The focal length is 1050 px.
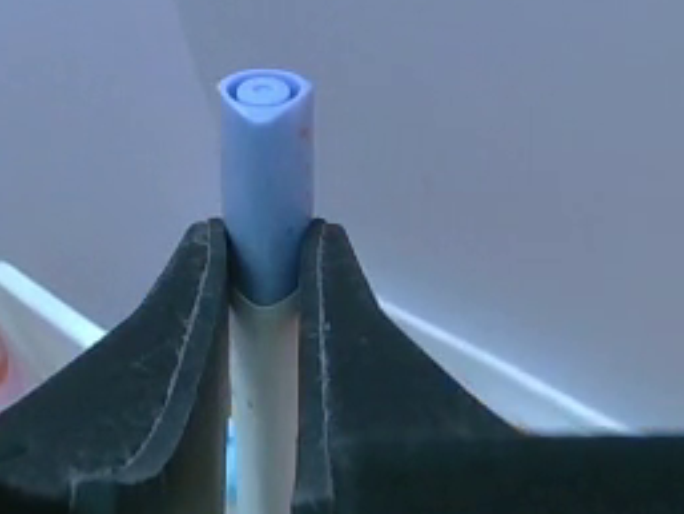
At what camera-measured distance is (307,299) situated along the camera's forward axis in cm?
11.4

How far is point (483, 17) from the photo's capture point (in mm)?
499

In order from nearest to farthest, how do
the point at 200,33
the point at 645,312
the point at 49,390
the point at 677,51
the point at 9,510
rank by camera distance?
the point at 9,510, the point at 49,390, the point at 677,51, the point at 645,312, the point at 200,33

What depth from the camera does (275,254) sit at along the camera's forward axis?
139 mm

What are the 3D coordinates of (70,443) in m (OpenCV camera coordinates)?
(-0.020, 0.013, 0.078)

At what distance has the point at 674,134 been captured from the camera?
1.496 feet

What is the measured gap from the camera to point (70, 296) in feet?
2.481

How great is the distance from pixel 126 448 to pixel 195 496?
0.012 meters

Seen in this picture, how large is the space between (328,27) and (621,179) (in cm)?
20.0

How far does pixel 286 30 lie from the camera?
0.637 m

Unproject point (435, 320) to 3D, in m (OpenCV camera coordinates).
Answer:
(0.063, 0.042, 0.724)

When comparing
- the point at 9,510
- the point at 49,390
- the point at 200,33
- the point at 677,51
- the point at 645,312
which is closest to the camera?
the point at 9,510

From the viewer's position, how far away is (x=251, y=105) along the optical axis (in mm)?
128

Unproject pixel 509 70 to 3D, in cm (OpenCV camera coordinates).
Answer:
(8.2, -9.2, 50.9)

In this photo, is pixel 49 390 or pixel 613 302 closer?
pixel 49 390

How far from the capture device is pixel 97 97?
2.336 feet

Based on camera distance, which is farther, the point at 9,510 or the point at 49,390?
the point at 49,390

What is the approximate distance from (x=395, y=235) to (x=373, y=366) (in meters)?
0.600

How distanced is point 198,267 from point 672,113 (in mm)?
366

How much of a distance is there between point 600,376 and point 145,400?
55.6cm

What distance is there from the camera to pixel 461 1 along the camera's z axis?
503 millimetres
